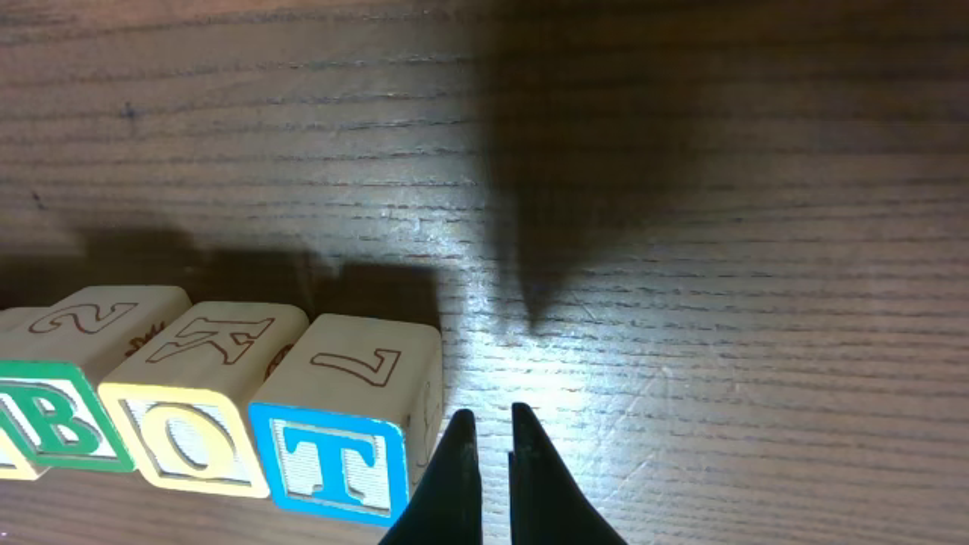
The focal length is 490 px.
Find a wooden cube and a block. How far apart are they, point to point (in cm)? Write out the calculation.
Wooden cube: at (68, 345), depth ≈ 9.8 cm
Block: at (176, 394), depth ≈ 9.0 cm
Difference across the image ≈ 2.8 cm
Depth difference = 9.8 - 9.0 = 0.8 cm
Total distance = √(difference across the image² + depth difference²) = √(2.8² + 0.8²) = 2.9 cm
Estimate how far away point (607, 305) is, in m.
0.10
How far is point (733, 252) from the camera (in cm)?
9.2
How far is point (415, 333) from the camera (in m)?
0.11
